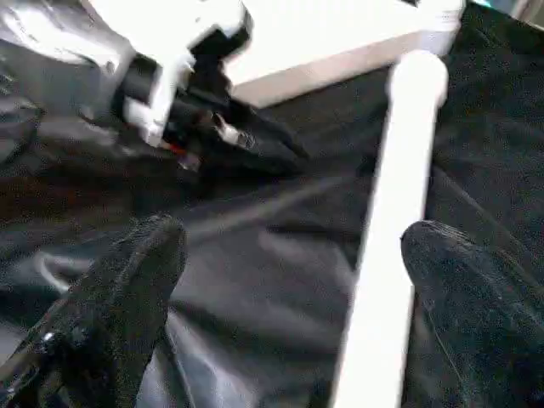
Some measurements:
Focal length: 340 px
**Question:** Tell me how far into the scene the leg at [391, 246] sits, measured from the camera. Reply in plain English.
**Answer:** Seen from the camera, the leg at [391, 246] lies at a depth of 23 cm.

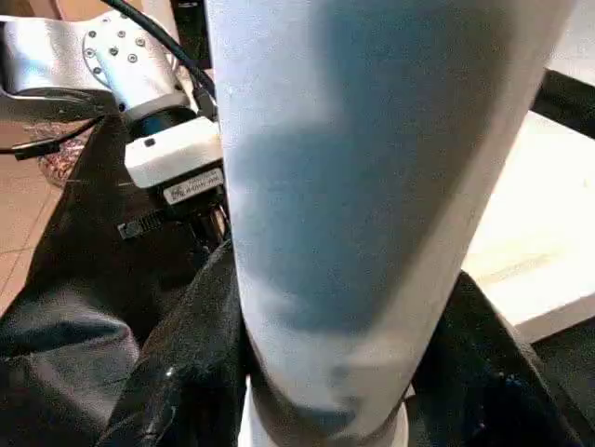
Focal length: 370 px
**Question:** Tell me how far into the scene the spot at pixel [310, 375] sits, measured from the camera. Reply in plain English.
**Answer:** Seen from the camera, the spot at pixel [310, 375] lies at a depth of 7 cm.

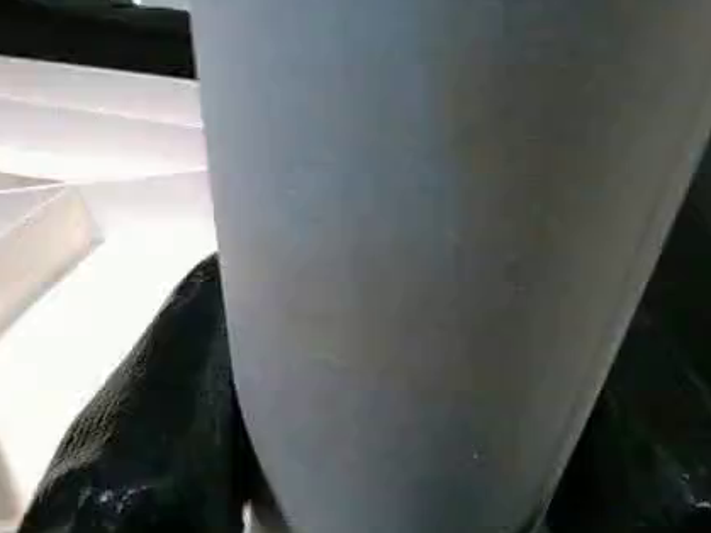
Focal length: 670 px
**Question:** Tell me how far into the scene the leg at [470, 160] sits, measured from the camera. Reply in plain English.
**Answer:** Seen from the camera, the leg at [470, 160] lies at a depth of 5 cm.

